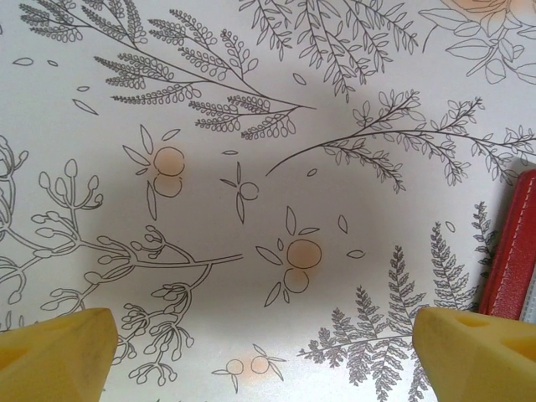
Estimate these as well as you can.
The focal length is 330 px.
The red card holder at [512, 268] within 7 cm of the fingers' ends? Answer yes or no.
No.
